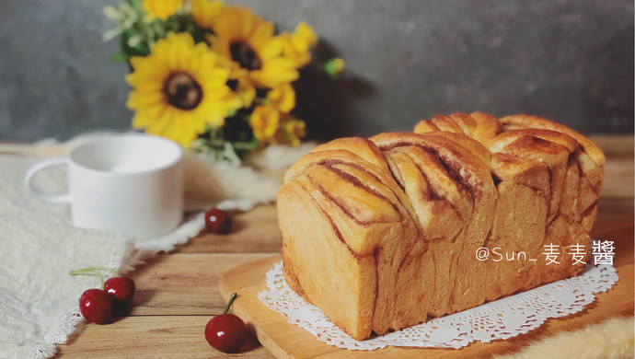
For the log: distance between the white ceramic mug @ (122,184) and the sunflower @ (179,89)?
About 13.7 cm

what's the real distance the pull-apart bread @ (438,217) to the cherry stem @ (98,269)
About 23.0 cm

How big is the depth gap between the white ceramic mug @ (122,184) and the cherry @ (226,330)?
About 12.4 cm

Does the sunflower @ (179,89) appear closer to the camera than the cherry stem @ (98,269) in this picture?
No

What's the z-distance of the white paper doily from the camera?
About 62.8 cm

